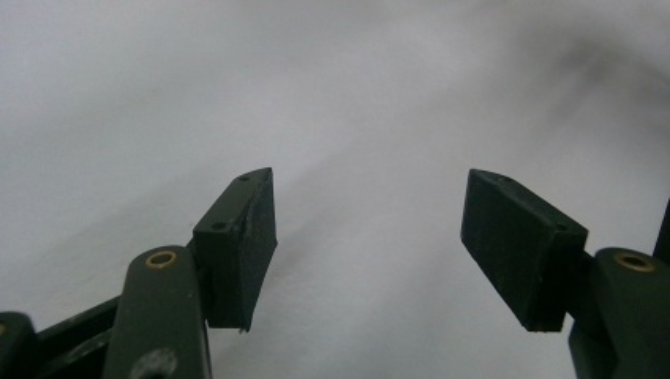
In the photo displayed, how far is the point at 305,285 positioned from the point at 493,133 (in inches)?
6.08

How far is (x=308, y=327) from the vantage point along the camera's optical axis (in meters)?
0.135

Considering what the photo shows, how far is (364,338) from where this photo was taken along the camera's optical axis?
0.139 metres

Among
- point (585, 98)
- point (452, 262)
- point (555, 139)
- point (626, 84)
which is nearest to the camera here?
point (452, 262)

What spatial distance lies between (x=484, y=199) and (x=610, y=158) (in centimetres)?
21.5

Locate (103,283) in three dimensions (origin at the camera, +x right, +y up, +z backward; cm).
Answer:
(-8.1, -3.3, -11.9)

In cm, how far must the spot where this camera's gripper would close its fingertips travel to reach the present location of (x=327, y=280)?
4.8

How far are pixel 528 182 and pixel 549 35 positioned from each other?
0.165m

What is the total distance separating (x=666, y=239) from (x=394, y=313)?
0.206 m

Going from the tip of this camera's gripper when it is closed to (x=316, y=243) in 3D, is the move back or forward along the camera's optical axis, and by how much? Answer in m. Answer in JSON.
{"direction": "forward", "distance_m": 0.038}

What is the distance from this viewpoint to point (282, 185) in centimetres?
15.7

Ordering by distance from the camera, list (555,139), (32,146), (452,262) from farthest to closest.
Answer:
(555,139)
(452,262)
(32,146)

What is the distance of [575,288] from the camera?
7.2 centimetres

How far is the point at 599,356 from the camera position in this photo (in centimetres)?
6.2

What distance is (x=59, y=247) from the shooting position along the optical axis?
0.120 metres

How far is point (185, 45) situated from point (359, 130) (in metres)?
0.099

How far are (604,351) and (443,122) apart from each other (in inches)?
6.34

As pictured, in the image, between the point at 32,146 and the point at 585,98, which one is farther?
the point at 585,98

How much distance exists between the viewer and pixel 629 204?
0.745 ft

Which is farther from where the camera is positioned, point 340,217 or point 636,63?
point 636,63

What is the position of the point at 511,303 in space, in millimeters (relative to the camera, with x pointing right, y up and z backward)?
(43, -28, -83)

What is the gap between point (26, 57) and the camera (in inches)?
5.68

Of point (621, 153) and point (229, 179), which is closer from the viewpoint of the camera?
point (229, 179)

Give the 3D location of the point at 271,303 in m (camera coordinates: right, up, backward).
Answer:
(-0.025, -0.045, -0.134)

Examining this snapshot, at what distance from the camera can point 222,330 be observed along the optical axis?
0.125m

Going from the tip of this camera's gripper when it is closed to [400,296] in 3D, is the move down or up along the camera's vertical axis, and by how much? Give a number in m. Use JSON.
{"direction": "down", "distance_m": 0.041}

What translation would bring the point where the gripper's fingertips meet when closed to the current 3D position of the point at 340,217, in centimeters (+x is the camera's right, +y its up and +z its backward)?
(-0.7, -0.6, -4.6)
